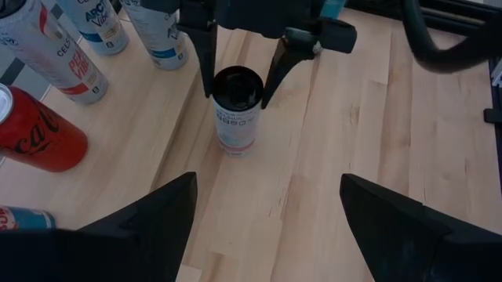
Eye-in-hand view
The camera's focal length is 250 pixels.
Prompt: Please estimate the fingertips' distance from the white-and-blue canned beverage located at (91, 14).
Response: about 35.6 cm

Prompt: Compute the distance from the fingertips to the blue can located at (18, 218).
Response: about 29.5 cm

Prompt: How long is a straight line from the fingertips to the red can located at (42, 141)?
Response: about 27.8 cm

